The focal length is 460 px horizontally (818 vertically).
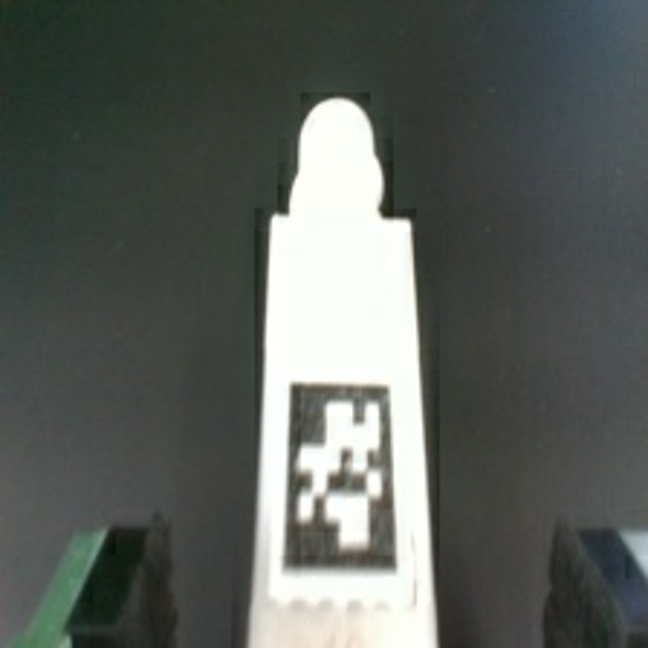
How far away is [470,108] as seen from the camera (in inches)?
6.19

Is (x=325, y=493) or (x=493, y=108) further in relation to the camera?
(x=493, y=108)

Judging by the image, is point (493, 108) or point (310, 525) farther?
point (493, 108)

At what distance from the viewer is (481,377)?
127 mm

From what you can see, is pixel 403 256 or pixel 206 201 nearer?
pixel 403 256

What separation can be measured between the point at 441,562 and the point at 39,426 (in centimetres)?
10.4

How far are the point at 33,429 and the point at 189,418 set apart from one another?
3.9 cm

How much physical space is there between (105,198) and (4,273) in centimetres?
3.0

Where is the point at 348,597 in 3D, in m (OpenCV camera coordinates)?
(0.004, 0.028, 0.081)

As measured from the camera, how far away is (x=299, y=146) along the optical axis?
0.489 feet

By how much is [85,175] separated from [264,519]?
0.097 metres

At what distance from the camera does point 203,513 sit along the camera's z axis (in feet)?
0.370

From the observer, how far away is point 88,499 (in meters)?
0.113

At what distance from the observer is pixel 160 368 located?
124 millimetres

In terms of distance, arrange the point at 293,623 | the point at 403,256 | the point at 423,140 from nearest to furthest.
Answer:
the point at 293,623
the point at 403,256
the point at 423,140

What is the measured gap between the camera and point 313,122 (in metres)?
0.124

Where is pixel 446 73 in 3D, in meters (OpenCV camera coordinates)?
(0.042, -0.049, 0.161)

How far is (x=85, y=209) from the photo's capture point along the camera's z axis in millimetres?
138

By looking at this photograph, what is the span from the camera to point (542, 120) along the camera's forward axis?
0.514 ft

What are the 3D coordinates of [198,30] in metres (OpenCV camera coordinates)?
(-0.046, -0.058, 0.163)

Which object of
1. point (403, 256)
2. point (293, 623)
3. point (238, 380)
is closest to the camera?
point (293, 623)
